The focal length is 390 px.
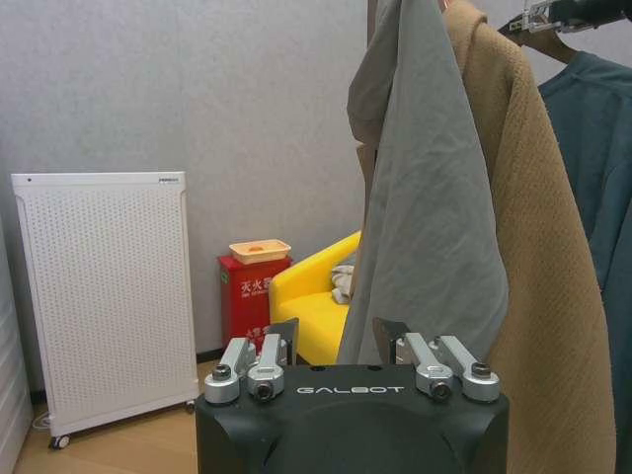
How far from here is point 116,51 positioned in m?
1.693

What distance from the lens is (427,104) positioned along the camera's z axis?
33.3cm

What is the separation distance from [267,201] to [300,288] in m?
0.530

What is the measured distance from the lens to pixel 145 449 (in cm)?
147.1

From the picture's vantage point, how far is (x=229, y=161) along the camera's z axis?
2029 millimetres

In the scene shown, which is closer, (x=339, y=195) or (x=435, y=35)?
(x=435, y=35)

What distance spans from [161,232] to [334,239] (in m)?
1.138

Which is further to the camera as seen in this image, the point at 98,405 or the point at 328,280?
the point at 328,280

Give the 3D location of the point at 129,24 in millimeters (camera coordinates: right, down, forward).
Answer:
(-834, -963, 1702)

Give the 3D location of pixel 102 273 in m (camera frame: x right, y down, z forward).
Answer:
(-0.817, 0.119, 1.459)

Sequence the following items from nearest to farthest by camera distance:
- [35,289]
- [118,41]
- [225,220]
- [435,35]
[435,35], [35,289], [118,41], [225,220]

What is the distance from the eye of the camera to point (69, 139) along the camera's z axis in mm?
1668

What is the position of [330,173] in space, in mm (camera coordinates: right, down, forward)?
(73, -410, 2336)

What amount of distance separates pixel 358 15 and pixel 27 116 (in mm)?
1775

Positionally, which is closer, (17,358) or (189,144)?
(17,358)

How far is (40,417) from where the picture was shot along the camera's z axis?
1631mm

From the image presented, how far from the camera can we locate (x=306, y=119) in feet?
7.223

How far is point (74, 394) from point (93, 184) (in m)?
0.813

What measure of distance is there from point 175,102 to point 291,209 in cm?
82.2

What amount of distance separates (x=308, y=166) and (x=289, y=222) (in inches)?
13.57

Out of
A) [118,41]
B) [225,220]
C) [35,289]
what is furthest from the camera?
[225,220]

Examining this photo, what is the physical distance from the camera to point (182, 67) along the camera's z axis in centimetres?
183.6

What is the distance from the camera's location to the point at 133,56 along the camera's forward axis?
1.730m
